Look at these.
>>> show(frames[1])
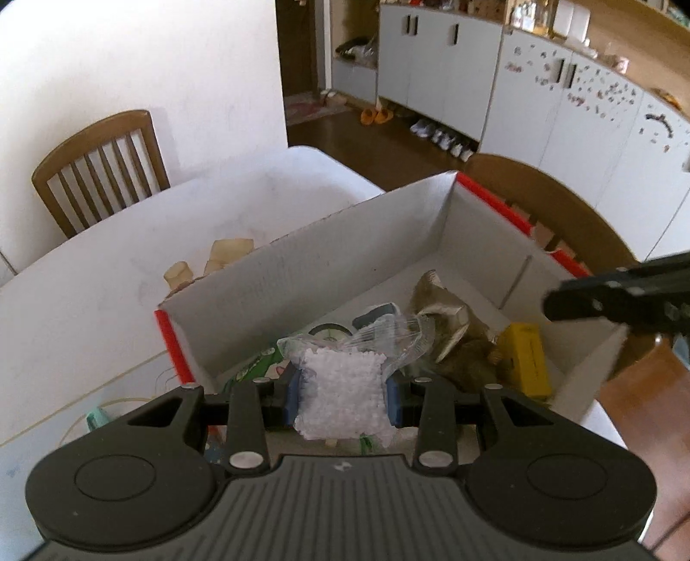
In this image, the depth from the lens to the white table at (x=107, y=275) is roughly 343 mm.
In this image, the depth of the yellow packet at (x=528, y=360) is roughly 236 mm.
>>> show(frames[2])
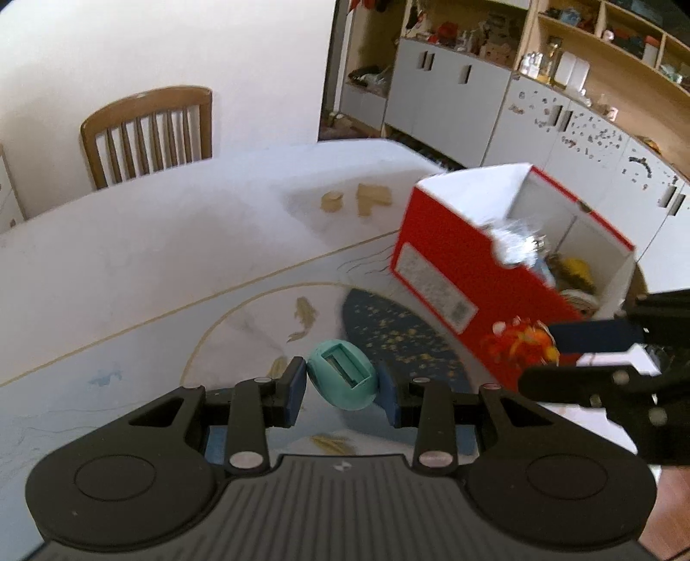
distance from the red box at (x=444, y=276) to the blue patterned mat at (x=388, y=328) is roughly 71 mm
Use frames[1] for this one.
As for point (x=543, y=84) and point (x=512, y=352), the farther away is point (x=543, y=84).
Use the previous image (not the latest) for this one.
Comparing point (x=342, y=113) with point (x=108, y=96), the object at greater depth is point (x=342, y=113).
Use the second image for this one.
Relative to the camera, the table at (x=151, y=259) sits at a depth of 316 mm.
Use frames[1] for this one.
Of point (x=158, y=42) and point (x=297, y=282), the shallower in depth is point (x=297, y=282).
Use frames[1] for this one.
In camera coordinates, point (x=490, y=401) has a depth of 82 mm.
